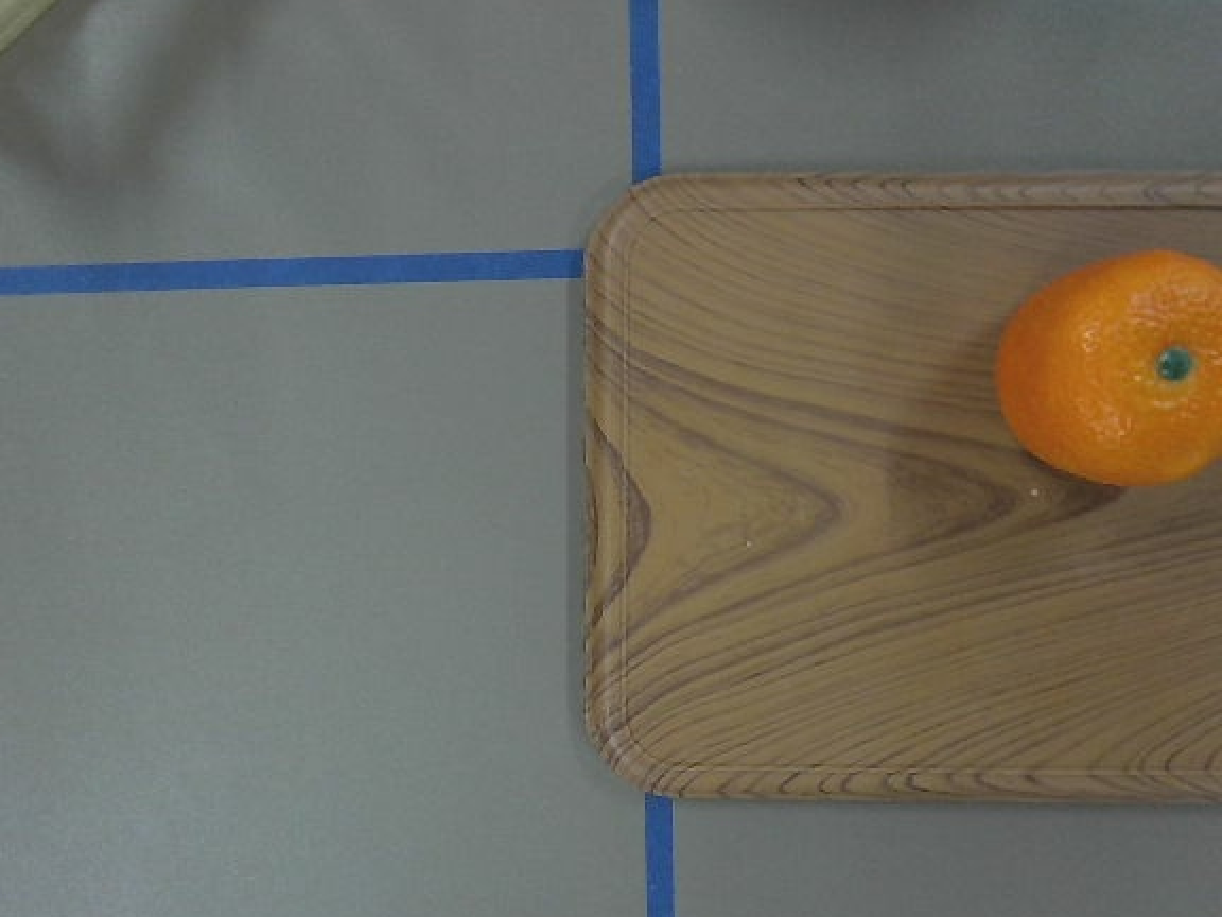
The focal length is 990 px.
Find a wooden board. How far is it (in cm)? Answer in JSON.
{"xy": [851, 601], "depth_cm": 34.3}
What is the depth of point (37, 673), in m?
0.367
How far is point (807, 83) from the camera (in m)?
0.345
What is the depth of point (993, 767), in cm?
34.4
